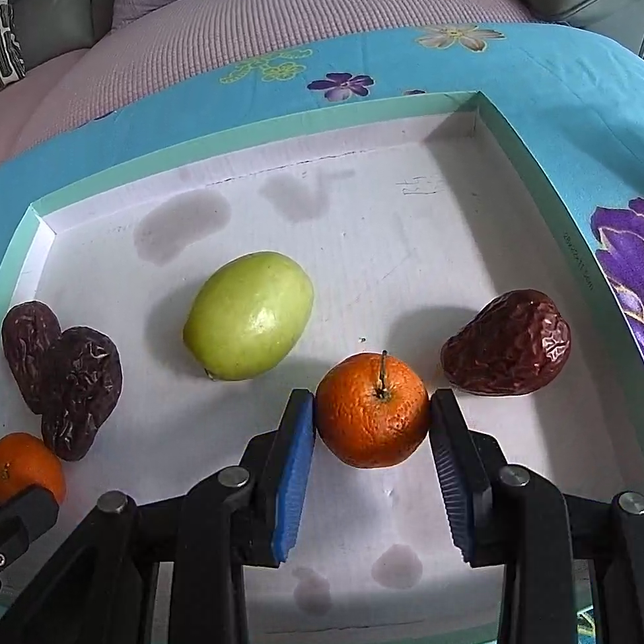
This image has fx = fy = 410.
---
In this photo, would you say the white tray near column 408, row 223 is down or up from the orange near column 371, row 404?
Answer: Up.
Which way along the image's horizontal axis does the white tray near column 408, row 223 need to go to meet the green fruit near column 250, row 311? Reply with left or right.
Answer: Left.
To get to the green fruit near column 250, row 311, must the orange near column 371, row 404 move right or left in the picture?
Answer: Left.
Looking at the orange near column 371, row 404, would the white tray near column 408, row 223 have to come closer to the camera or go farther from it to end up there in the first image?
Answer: Closer.
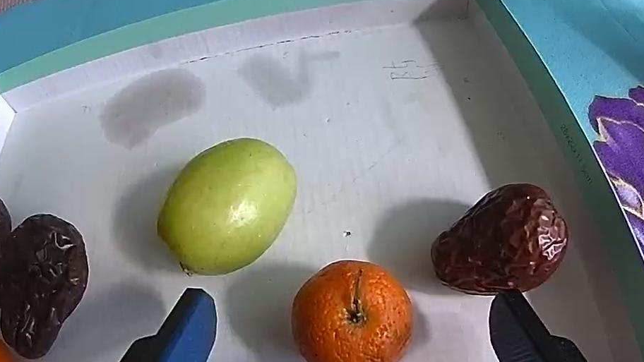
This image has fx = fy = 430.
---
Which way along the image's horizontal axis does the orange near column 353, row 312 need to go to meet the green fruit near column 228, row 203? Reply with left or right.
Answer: Left.
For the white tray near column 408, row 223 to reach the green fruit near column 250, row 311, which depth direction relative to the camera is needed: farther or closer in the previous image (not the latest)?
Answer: Closer.
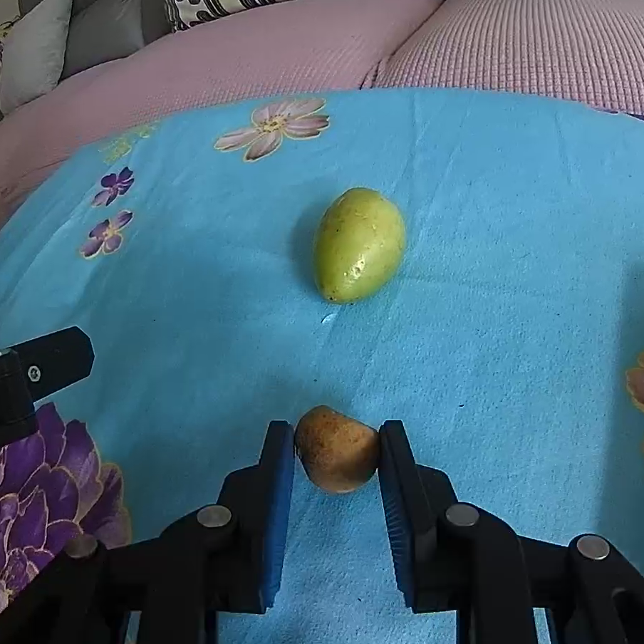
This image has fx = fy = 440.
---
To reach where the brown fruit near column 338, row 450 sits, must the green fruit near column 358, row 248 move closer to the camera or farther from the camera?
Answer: Closer.
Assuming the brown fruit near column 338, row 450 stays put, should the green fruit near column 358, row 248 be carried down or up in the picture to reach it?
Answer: Down.
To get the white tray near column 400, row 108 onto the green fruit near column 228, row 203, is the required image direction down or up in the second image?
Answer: Down.
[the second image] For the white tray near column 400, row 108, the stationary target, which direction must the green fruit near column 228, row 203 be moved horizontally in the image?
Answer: Right.
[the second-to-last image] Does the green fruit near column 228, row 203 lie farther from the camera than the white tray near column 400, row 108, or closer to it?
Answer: Closer.
